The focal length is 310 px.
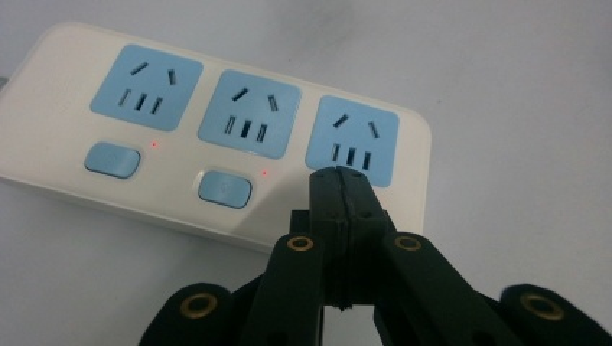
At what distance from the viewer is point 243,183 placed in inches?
4.49

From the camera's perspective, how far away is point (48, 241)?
0.127 meters

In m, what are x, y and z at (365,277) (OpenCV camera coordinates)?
(0.015, 0.027, 0.081)

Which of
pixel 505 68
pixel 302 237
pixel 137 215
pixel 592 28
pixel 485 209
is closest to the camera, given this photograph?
pixel 302 237

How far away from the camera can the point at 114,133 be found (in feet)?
0.377

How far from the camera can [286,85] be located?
12.9 cm

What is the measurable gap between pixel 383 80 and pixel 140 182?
132mm

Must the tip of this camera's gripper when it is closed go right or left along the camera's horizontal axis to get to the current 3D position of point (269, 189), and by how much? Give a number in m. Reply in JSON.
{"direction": "left", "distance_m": 0.023}

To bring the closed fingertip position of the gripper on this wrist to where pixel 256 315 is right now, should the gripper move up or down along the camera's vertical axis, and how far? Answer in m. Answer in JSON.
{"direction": "down", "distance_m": 0.016}

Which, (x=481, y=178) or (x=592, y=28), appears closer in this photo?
(x=481, y=178)

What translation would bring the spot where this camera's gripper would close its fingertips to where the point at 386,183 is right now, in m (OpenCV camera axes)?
(0.021, -0.003, 0.007)

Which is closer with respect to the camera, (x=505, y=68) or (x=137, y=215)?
(x=137, y=215)

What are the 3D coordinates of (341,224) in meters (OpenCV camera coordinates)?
(0.009, 0.013, 0.078)

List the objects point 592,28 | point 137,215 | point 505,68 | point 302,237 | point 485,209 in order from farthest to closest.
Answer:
point 592,28
point 505,68
point 485,209
point 137,215
point 302,237

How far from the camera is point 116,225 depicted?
0.132 m

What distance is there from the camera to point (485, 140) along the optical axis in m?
0.168

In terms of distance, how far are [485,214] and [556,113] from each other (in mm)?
83

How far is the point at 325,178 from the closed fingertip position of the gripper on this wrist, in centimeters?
1.9

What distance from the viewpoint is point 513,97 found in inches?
7.09

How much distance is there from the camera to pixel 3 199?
0.427ft

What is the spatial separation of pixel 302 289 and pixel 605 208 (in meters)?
0.188

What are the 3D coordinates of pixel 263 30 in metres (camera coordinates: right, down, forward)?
(-0.024, -0.080, 0.176)

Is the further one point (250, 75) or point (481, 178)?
point (481, 178)

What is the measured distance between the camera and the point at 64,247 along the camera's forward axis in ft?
0.416

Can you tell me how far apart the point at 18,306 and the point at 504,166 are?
0.225 meters

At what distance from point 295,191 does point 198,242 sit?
51 mm
